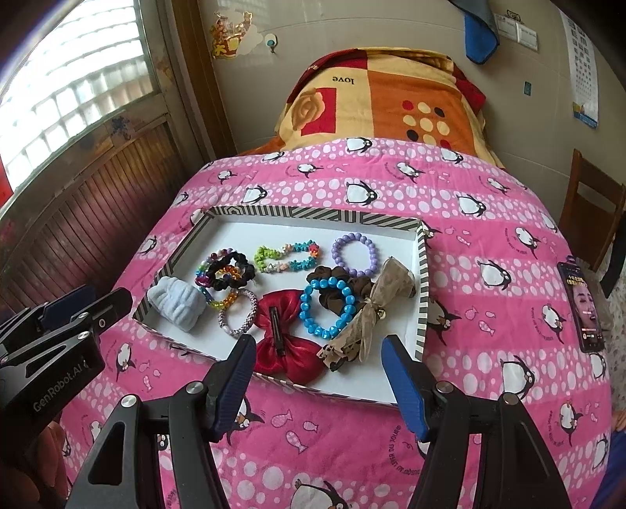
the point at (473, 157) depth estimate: 15.2 inches
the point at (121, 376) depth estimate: 8.9 inches
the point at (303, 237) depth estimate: 13.2 inches
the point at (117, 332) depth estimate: 10.6 inches
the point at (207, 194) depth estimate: 17.3 inches
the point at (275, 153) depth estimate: 19.4 inches
